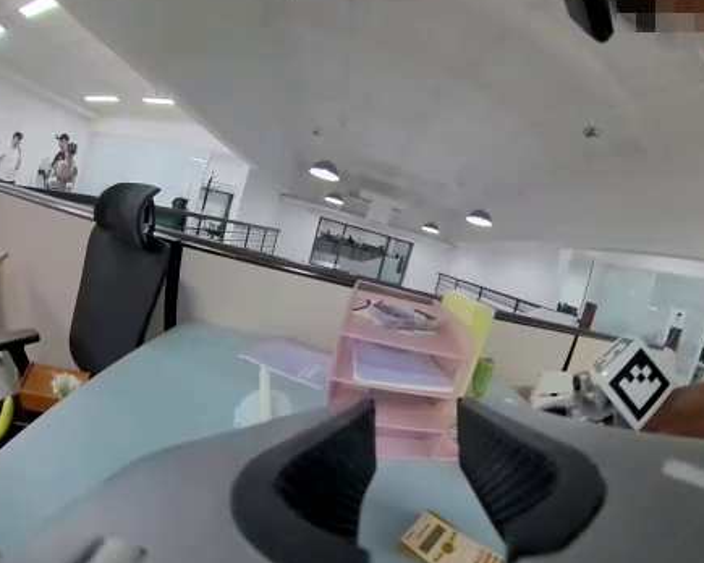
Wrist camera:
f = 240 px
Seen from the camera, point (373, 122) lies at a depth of 3712 mm.
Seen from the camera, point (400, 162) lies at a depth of 4733 mm.
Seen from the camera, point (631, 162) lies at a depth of 1597 mm.
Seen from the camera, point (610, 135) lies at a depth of 1581 mm.
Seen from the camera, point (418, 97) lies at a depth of 2796 mm.
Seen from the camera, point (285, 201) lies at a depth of 6928 mm.
